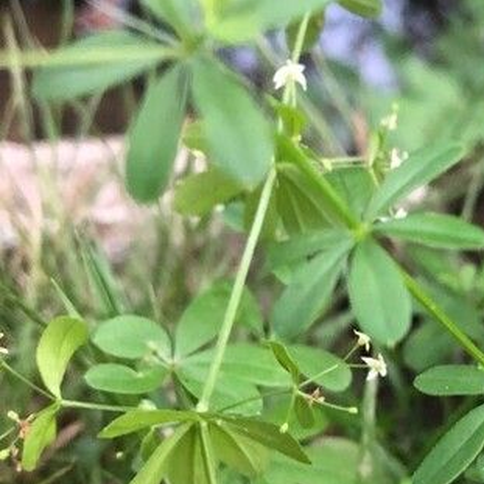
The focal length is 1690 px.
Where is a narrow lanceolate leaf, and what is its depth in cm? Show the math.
Location: (156, 136)
Edges: (139, 201), (173, 67)
Size in pixels = sqrt((173 - 139)^2 + (201 - 67)^2) = 138 px
Actual size ≈ 2.4 cm
Distance from the camera = focal length * actual size / size in pixels = 1690 * 2.4 / 138 = 29.4 cm
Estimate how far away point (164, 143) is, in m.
0.293
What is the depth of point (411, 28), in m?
0.807
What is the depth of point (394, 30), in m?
0.798
